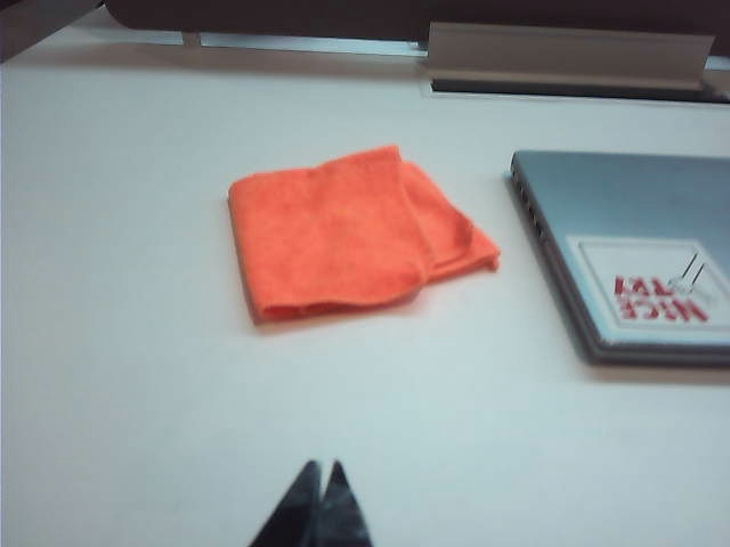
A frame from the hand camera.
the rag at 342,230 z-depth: 358 mm
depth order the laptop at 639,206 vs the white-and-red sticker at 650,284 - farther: the laptop
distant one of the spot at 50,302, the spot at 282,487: the spot at 50,302
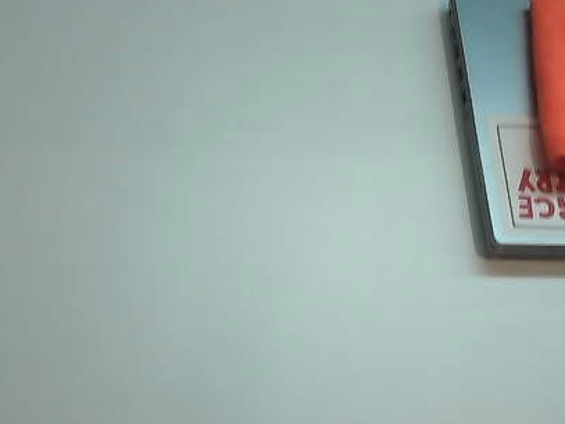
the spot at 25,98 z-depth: 440 mm
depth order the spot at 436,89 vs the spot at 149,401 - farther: the spot at 436,89
